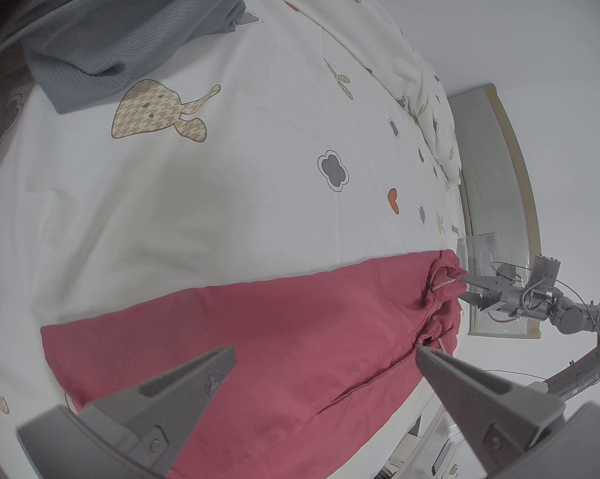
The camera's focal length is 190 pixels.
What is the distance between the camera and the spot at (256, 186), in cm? approx. 14.7cm
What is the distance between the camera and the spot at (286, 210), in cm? approx. 16.2cm
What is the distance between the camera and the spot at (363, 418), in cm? approx. 16.5cm
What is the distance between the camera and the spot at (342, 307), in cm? approx. 15.9cm
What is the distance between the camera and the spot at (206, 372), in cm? approx. 6.4cm
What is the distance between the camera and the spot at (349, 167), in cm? approx. 22.4cm
